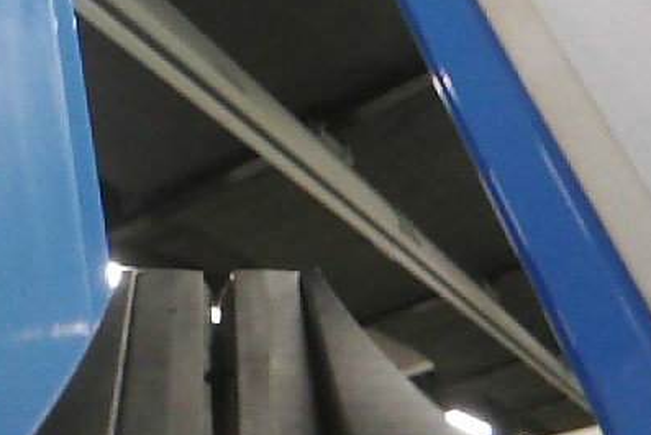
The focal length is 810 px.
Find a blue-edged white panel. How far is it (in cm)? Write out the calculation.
Pixel: (496, 191)
Edge pixels: (495, 209), (572, 172)
Apparent size = √((572 - 495)² + (209 - 172)²) = 85 px
Physical size ≈ 5.9 cm
Distance from the camera = focal length × physical size / apparent size = 810 × 5.9 / 85 = 56.2 cm
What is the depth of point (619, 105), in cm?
53.6
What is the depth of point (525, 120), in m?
0.552
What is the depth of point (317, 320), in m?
0.097
